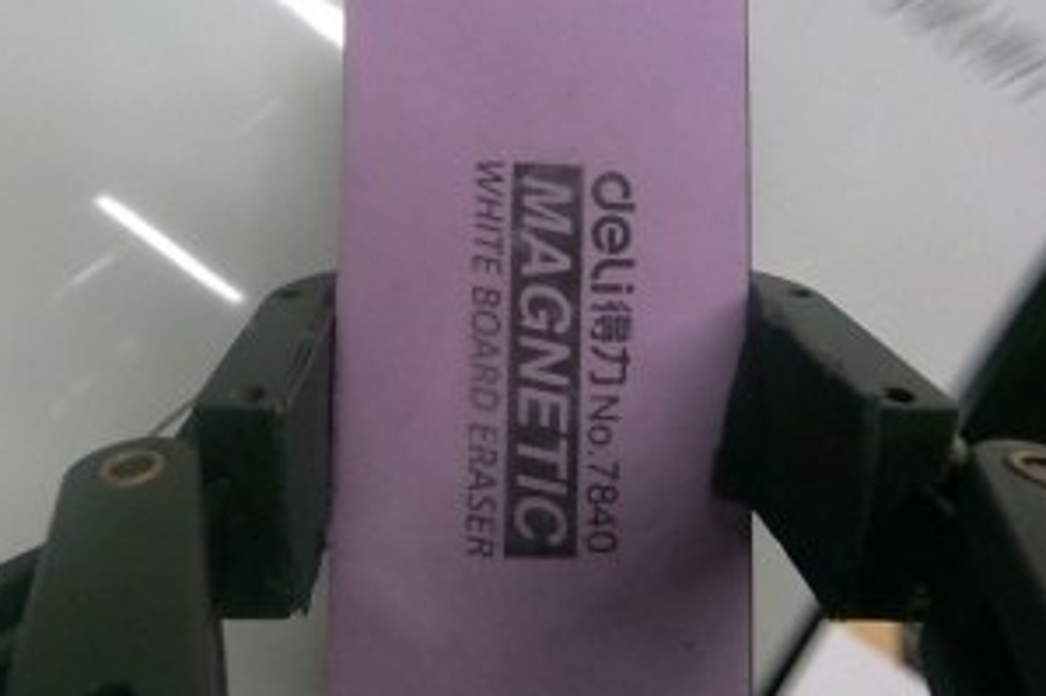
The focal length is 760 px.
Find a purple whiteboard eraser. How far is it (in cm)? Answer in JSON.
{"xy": [543, 575], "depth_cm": 8.4}
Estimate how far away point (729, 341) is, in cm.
8.6
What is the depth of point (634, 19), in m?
0.087
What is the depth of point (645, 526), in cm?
8.5
